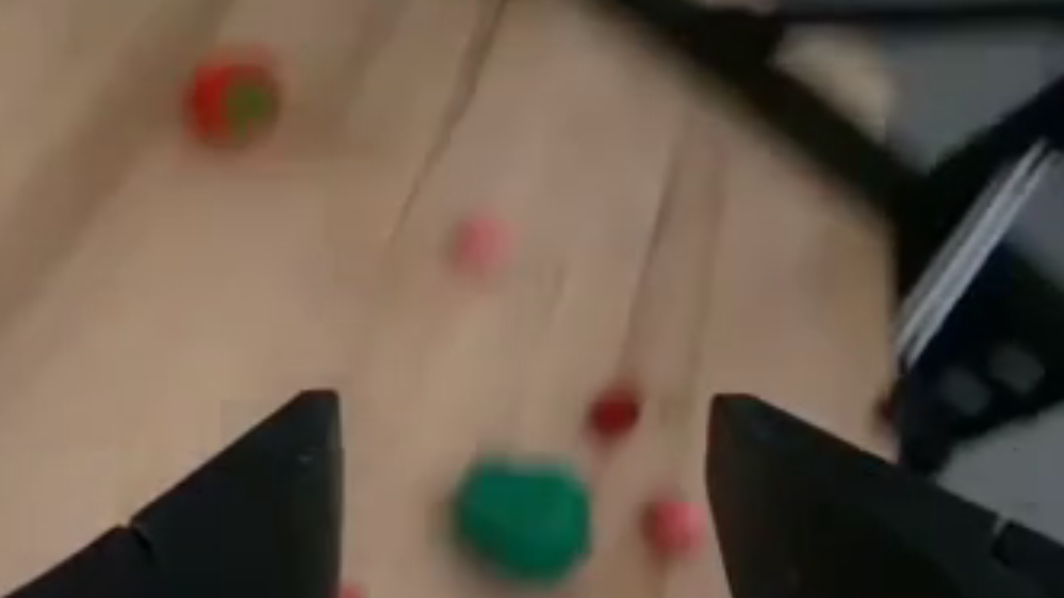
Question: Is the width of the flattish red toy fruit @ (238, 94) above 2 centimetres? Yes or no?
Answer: Yes.

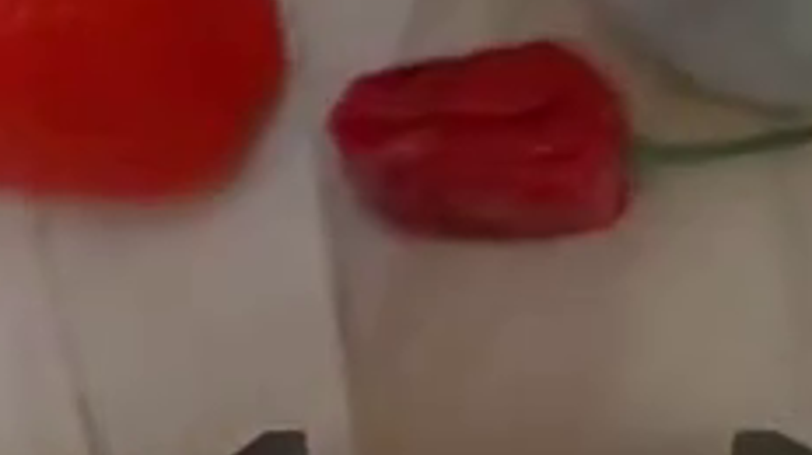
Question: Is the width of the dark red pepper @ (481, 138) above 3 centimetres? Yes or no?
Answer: No.

